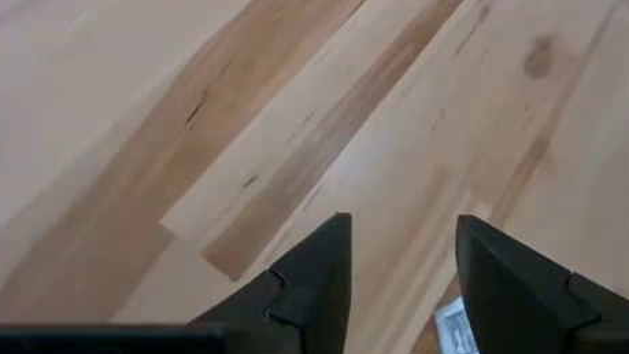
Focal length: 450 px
the depth at the surface at <97, 316> (inches)?
Roughly 7.6 inches
By what amount is the surface at <609, 98> deeper than the surface at <55, 225> (inches)?
Roughly 3.5 inches
In three-dimensional space, how far apart are the surface at <55, 225> and the surface at <439, 260> (inches)?
Roughly 7.0 inches
